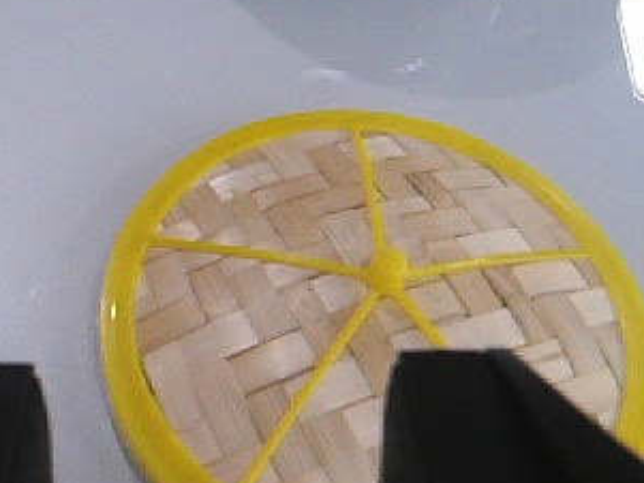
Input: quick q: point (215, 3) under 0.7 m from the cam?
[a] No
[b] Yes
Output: [b] Yes
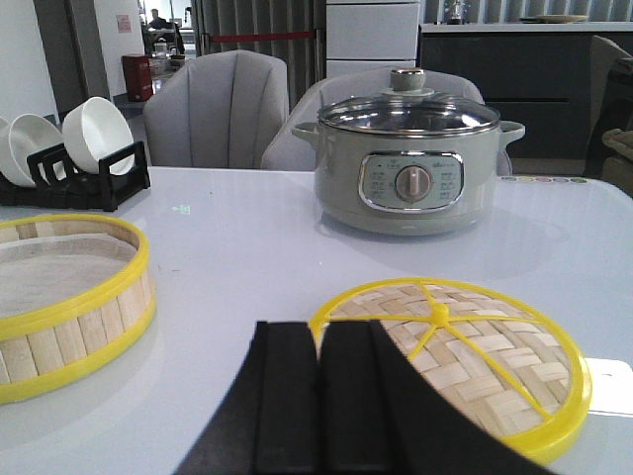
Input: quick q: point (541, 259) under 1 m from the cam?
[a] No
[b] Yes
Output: [b] Yes
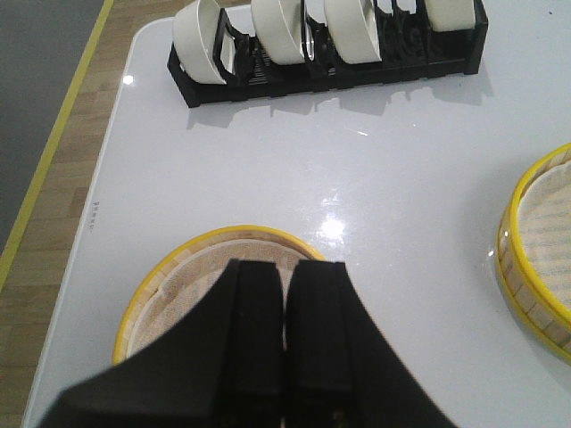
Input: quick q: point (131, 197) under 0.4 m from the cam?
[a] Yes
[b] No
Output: [b] No
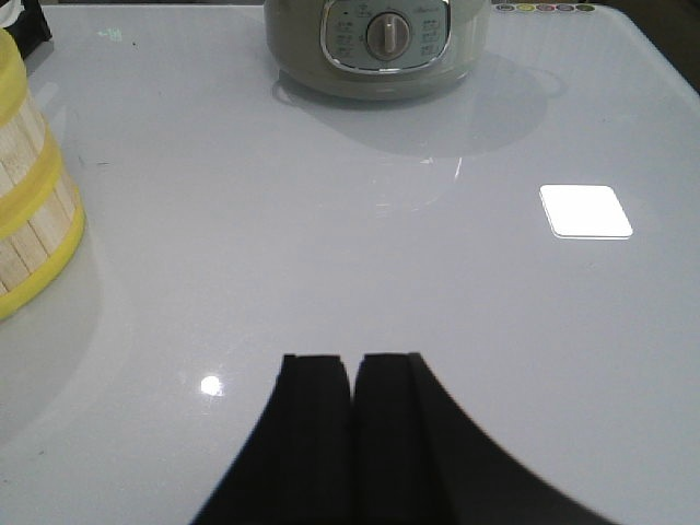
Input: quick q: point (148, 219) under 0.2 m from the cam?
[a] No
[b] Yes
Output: [a] No
